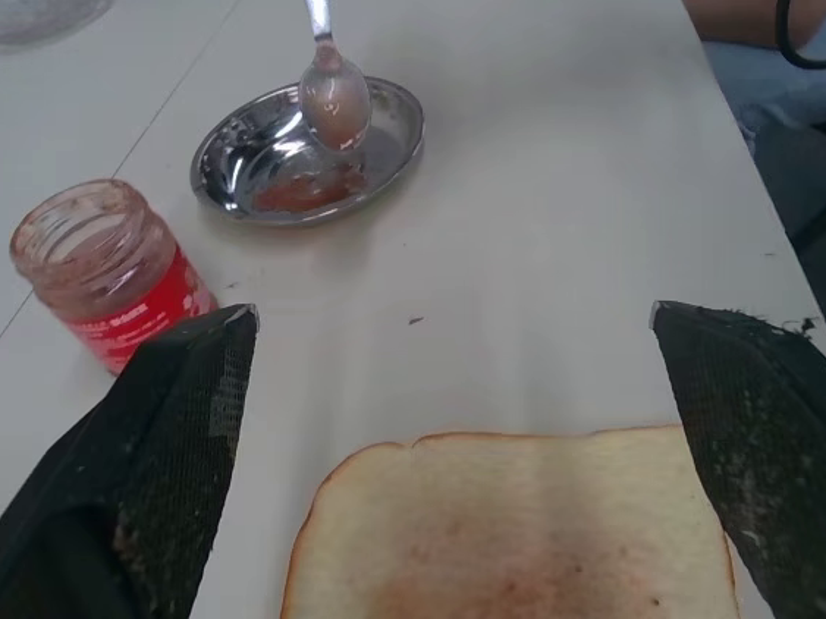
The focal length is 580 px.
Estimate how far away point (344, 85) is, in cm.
28.2
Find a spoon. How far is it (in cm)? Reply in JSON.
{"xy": [335, 90], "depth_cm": 28.1}
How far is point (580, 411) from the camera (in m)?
0.217
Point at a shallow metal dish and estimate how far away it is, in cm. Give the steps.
Location: (263, 143)
Edge pixels: (192, 165), (422, 143)
Size in the image = √((422 - 192)² + (165 - 143)²) = 231 px
Real size ≈ 13.4 cm
Depth = focal length × real size / size in the image = 580 × 13.4 / 231 = 33.6 cm
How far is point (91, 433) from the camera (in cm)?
6.1
